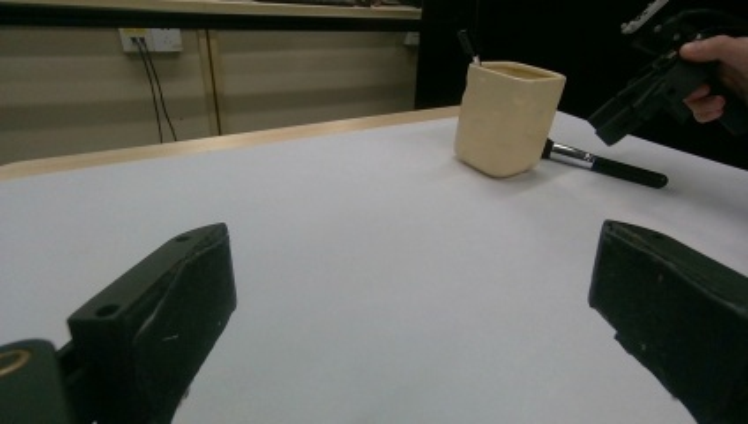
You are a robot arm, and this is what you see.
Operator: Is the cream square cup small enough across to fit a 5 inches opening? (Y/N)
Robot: Y
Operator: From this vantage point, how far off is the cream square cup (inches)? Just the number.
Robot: 14.5
